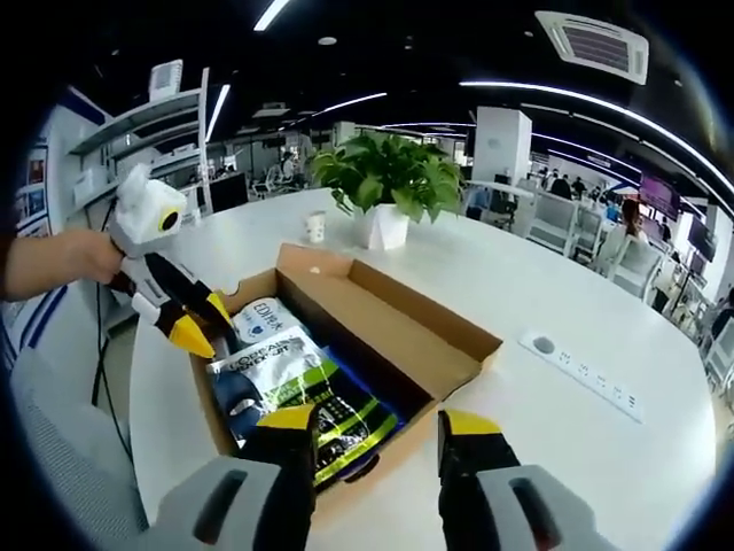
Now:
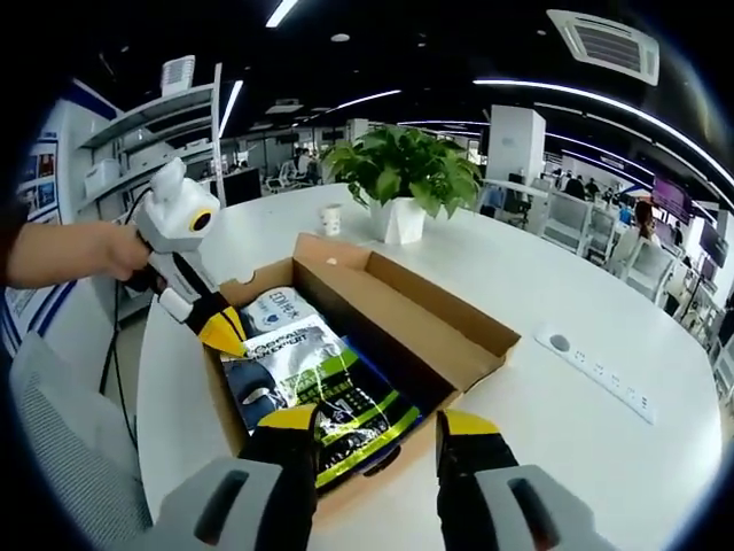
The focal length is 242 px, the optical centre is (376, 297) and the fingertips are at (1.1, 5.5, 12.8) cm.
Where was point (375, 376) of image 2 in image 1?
[355, 385]
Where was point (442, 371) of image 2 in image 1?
[419, 380]
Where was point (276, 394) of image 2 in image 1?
[262, 405]
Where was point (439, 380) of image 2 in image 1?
[417, 389]
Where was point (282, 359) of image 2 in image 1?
[265, 371]
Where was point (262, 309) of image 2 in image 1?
[247, 320]
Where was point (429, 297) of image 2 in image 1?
[411, 305]
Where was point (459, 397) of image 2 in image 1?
[436, 406]
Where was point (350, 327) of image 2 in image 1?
[331, 338]
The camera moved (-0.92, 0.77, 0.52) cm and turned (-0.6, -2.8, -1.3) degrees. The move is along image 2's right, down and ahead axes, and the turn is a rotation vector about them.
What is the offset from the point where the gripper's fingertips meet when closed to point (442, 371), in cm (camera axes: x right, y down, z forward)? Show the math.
Same point in image 1: (419, 380)
Lens distortion: too large to triangulate
Depth ≈ 17.8 cm
Right of the camera ≈ 5.1 cm
Down from the camera ≈ 5.8 cm
From the fingertips = (right, down, depth) − fingertips = (5.1, 5.8, 17.8) − (1.1, 5.5, 12.8) = (4.0, 0.3, 5.0) cm
If I closed now, would that point be between the fingertips? no
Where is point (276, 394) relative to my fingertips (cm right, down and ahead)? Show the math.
Same point in image 1: (262, 405)
Lens distortion: too large to triangulate
Depth ≈ 17.3 cm
Right of the camera ≈ -8.0 cm
Down from the camera ≈ 7.8 cm
From the fingertips = (right, down, depth) − fingertips = (-8.0, 7.8, 17.3) − (1.1, 5.5, 12.8) = (-9.1, 2.3, 4.5) cm
If I closed now, would that point be between the fingertips? no
